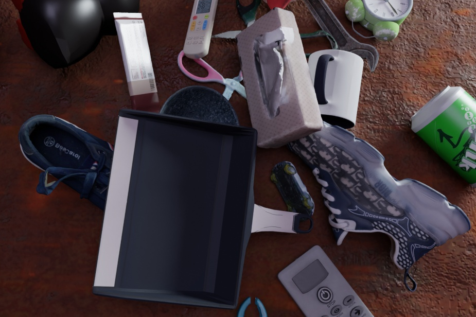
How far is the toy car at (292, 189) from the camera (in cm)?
67.9
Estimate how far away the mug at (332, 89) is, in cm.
68.0
